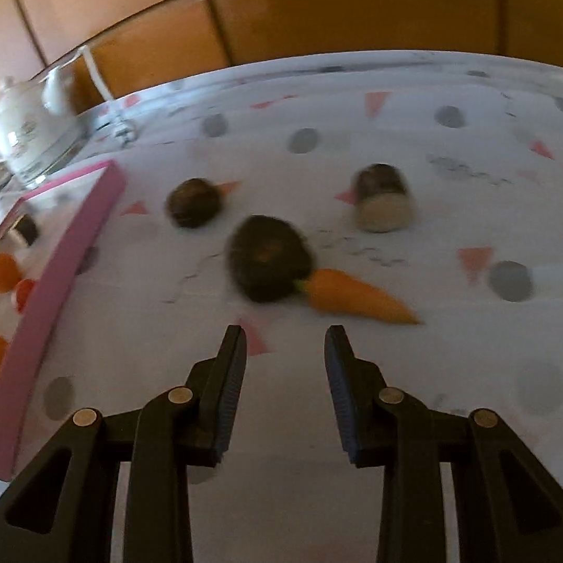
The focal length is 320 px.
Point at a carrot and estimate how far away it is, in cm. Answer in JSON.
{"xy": [357, 299], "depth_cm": 15.1}
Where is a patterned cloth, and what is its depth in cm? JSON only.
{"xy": [553, 250], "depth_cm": 14.8}
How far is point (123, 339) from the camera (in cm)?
17.4
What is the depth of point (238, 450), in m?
0.121
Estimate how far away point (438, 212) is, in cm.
19.0
